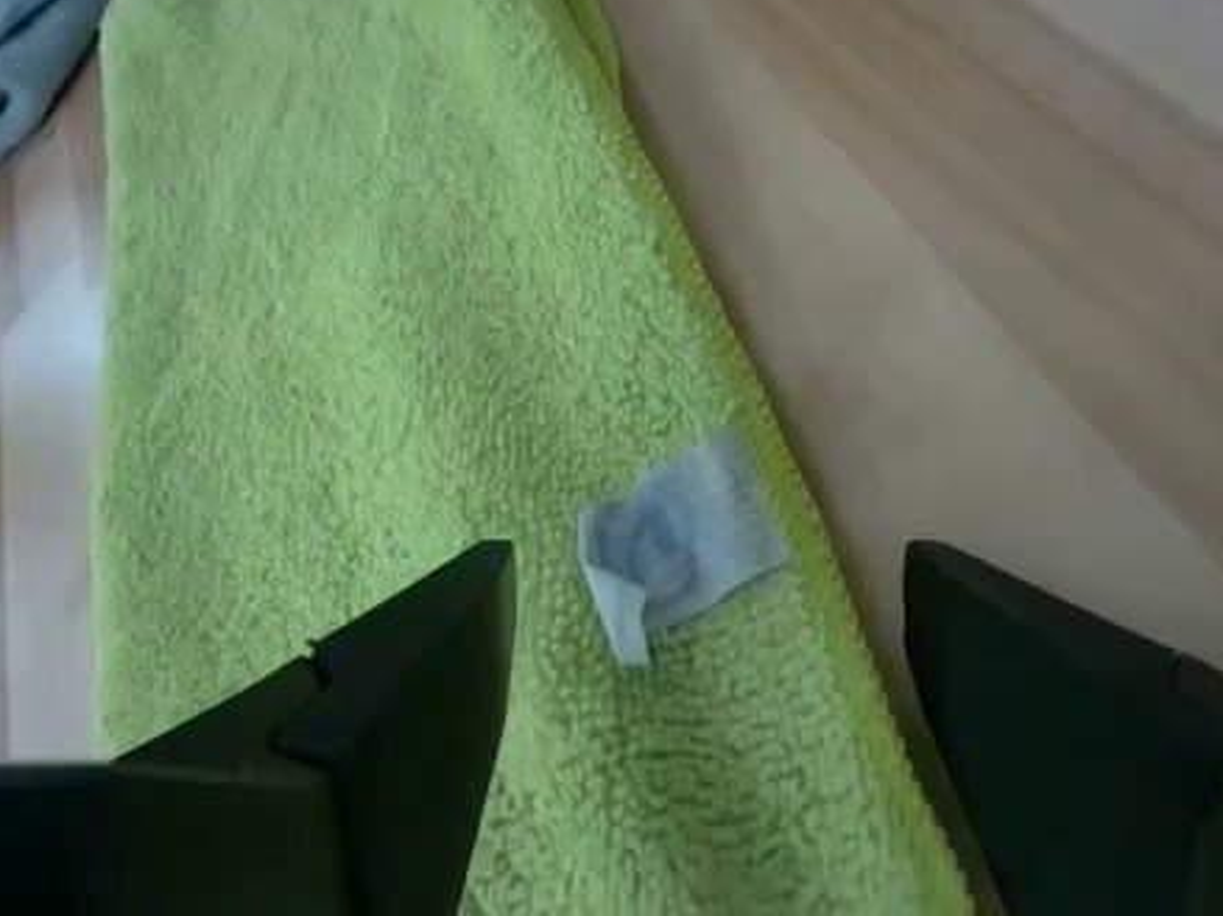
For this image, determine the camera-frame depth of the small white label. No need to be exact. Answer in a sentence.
It's 12 centimetres away.
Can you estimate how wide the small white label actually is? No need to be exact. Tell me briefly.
Around 3 centimetres across.
